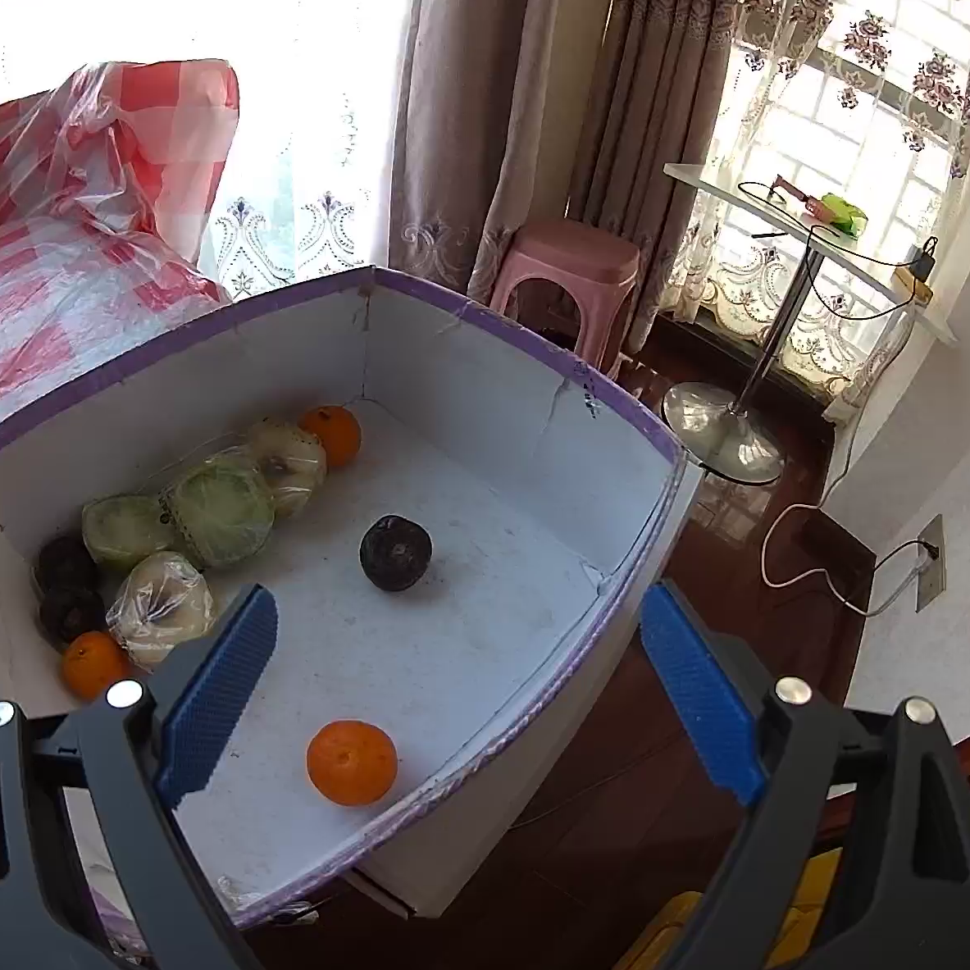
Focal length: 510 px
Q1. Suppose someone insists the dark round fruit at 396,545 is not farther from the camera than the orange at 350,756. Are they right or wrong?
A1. Wrong.

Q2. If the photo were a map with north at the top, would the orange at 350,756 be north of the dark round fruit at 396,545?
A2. No.

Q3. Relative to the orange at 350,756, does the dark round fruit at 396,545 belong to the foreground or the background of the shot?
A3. The background.

